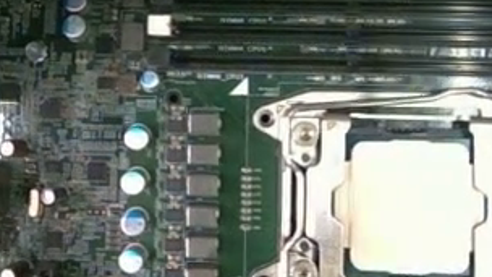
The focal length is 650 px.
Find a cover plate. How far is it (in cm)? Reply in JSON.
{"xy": [408, 122], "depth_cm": 21.7}
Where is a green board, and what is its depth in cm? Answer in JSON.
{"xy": [62, 203], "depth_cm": 22.3}
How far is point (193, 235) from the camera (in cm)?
21.5
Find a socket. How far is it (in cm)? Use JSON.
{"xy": [324, 217], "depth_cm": 21.3}
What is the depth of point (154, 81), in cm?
21.7
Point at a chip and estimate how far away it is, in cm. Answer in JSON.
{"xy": [411, 209], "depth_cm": 21.0}
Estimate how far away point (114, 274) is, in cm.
22.1
